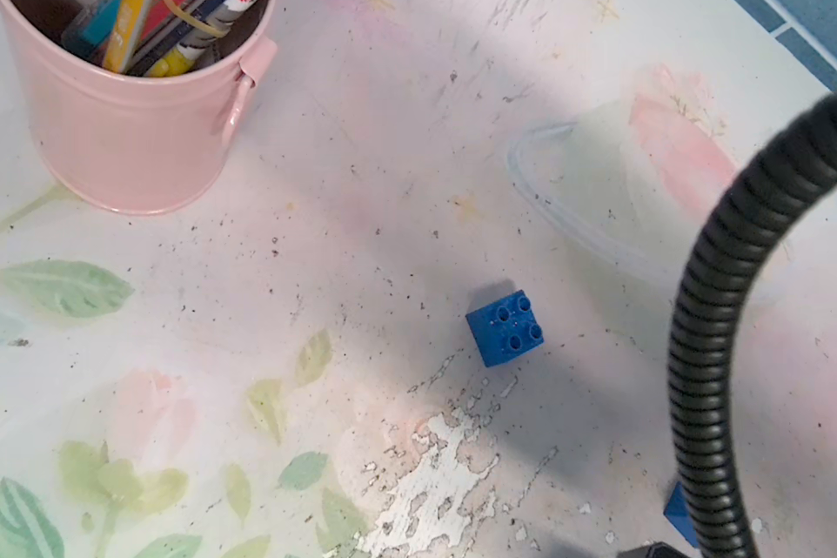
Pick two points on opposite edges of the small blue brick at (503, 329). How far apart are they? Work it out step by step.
Physical size: about 3.6 cm
Opposite edges: (476, 342), (534, 316)
Apparent size = sqrt((534 - 476)^2 + (342 - 316)^2) = 64 px
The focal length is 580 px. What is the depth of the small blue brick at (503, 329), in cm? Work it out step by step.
Depth = focal length * physical size / apparent size = 580 * 3.6 / 64 = 32.6 cm
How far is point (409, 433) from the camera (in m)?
0.32
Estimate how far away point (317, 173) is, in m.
0.33
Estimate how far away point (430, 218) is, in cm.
34.8
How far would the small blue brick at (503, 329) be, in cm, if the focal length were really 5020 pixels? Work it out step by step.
Depth = focal length * physical size / apparent size = 5020 * 3.6 / 64 = 282.4 cm
